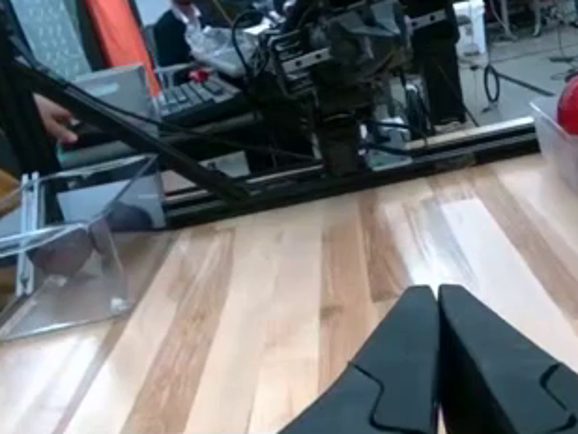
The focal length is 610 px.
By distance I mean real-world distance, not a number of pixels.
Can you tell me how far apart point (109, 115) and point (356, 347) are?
0.488m

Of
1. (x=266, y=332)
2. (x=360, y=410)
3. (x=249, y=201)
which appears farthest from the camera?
(x=249, y=201)

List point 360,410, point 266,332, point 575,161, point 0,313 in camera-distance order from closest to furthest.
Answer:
point 360,410 < point 266,332 < point 575,161 < point 0,313

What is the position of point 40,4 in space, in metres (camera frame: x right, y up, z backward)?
(-0.486, 0.423, -1.285)

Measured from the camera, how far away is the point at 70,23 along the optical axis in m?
1.405

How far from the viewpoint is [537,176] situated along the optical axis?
620 mm

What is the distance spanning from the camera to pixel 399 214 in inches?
24.34

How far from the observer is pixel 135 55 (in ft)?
5.069

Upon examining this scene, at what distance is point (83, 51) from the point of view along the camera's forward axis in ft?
4.686

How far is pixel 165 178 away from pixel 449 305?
2.569 ft

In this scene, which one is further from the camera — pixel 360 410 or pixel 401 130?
pixel 401 130

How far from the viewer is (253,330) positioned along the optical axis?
47.6 centimetres

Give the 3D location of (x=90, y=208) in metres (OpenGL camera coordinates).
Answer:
(-0.225, 0.010, -0.748)

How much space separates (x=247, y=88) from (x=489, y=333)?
0.852 metres

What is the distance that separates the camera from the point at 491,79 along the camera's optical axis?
341.0 centimetres

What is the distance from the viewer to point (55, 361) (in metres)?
0.505

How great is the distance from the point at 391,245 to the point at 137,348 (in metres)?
0.230

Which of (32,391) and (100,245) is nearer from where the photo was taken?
(32,391)

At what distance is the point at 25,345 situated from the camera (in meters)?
0.547

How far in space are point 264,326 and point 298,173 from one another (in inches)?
13.03

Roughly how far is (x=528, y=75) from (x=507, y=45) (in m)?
0.796

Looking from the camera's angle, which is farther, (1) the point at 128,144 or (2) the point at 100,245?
(1) the point at 128,144

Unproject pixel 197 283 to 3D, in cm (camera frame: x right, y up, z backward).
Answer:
(-8.1, -6.1, -58.1)
